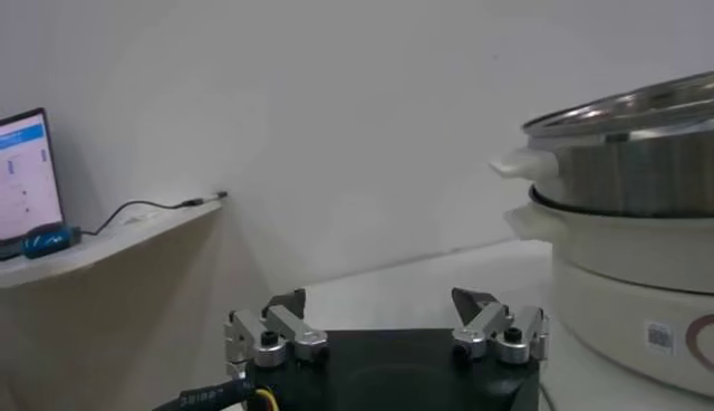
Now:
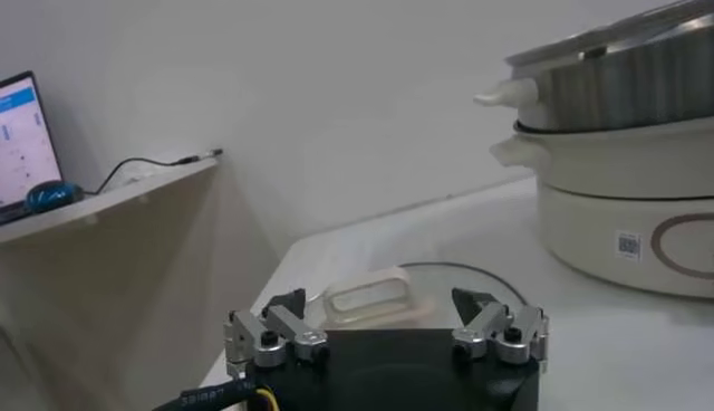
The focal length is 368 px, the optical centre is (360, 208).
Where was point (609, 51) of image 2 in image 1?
[632, 138]
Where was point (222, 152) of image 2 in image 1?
[227, 195]
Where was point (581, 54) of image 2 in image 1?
[603, 137]
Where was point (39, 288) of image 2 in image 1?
[26, 325]
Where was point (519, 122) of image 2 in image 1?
[534, 189]
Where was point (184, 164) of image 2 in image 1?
[187, 207]
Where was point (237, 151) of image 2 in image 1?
[241, 194]
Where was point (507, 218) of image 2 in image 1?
[518, 280]
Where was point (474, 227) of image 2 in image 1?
[484, 288]
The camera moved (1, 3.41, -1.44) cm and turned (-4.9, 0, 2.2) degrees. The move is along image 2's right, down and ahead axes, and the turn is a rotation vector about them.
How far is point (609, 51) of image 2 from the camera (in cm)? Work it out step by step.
In image 1: (632, 138)
Lens distortion: small
With the camera's turn undone = (632, 138) rotated by (4.9, 0, -2.2) degrees = (634, 94)
Shift in y = 94 - 51 = 43 px
Pixels from centre = 94 - 208 = -114 px
Depth = (focal length * move down - pixels from centre * move ahead) / shift = (368 * 3.41 - (-114) * (-1.44)) / 43 = (1254.88 - 164.16) / 43 = 1090.72 / 43 = 25.4 cm
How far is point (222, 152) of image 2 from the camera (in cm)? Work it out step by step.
In image 1: (227, 195)
Lens distortion: small
With the camera's turn undone = (227, 195) rotated by (4.9, 0, -2.2) degrees = (225, 168)
Shift in y = 168 - 152 = 16 px
Pixels from centre = 168 - 208 = -40 px
Depth = (focal length * move down - pixels from centre * move ahead) / shift = (368 * 3.41 - (-40) * (-1.44)) / 16 = (1254.88 - 57.6) / 16 = 1197.28 / 16 = 74.8 cm
